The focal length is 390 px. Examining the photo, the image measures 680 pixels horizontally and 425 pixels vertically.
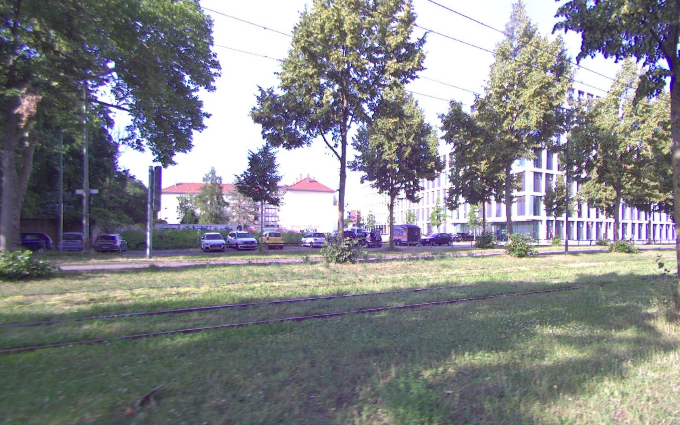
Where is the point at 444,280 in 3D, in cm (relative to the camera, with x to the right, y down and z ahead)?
(267, 168, 985)

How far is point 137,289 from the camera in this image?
8556 millimetres

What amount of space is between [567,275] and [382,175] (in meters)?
18.8

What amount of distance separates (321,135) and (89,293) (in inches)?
354

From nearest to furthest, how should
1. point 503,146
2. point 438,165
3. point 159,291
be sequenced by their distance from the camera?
point 159,291
point 503,146
point 438,165

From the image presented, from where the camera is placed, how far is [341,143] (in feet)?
50.4

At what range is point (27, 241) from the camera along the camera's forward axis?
76.1 feet

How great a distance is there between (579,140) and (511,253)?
11.3m

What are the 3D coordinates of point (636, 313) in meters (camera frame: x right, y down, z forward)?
(4.42, 1.45, 5.60)

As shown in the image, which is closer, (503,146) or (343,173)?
(343,173)

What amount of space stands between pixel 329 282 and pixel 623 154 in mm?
23114

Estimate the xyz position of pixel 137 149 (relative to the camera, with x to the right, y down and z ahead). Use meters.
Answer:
(-11.55, -3.47, 22.98)

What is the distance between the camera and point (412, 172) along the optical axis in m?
31.4

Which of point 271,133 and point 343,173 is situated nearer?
point 271,133

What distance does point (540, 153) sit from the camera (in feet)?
190

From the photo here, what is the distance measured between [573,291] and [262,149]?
1960cm

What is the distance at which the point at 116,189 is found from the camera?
73835mm

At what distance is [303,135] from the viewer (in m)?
14.3

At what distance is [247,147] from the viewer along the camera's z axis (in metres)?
24.7

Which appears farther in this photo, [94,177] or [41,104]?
[94,177]

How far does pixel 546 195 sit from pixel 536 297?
3562 cm

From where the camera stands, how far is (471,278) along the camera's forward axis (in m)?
10.2

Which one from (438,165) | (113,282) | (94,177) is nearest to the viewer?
(113,282)
